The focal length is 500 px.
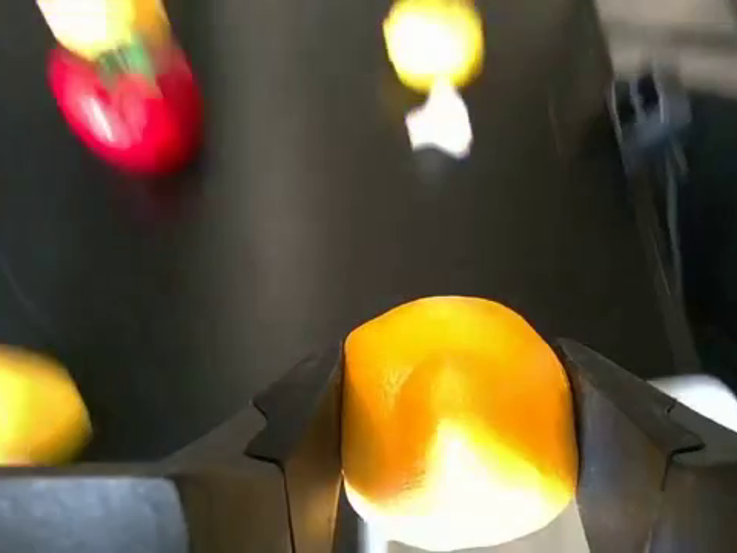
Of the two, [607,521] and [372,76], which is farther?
[372,76]

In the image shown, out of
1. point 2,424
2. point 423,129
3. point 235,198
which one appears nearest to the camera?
point 2,424

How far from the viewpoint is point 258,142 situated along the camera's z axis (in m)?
0.322

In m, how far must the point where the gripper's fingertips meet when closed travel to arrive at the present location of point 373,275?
0.202

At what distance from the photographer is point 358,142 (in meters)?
0.336

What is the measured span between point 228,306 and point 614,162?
304 mm

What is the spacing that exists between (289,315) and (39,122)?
18.3cm

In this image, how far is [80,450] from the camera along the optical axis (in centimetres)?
25.1

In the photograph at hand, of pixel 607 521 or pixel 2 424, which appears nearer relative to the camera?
pixel 607 521

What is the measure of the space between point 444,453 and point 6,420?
212 mm

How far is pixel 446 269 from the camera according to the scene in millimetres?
319

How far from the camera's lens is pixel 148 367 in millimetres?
269

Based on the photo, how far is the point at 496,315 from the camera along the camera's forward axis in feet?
0.317

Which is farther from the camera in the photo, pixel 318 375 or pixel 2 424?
pixel 2 424

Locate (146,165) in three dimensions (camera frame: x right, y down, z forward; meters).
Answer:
(-0.122, -0.061, 0.283)

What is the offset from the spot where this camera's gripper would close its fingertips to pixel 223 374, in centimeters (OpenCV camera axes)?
(-9.6, 3.3, 16.6)

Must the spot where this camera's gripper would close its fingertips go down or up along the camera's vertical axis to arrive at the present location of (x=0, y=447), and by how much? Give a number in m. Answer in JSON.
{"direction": "down", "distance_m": 0.050}

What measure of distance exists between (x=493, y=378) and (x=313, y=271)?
225 millimetres

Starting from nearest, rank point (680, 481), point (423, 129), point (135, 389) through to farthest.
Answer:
point (680, 481)
point (135, 389)
point (423, 129)

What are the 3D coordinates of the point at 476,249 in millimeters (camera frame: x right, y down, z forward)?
(72, -18, 328)

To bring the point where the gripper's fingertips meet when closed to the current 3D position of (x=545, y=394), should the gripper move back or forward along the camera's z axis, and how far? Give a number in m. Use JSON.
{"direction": "back", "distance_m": 0.023}

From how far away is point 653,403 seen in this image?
71 millimetres

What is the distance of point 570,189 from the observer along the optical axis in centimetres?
35.8

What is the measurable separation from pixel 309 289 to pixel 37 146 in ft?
0.569

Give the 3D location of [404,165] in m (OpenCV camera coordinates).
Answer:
(0.025, -0.076, 0.338)

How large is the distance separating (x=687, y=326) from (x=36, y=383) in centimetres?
39.3

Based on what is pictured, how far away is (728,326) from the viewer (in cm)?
34.8
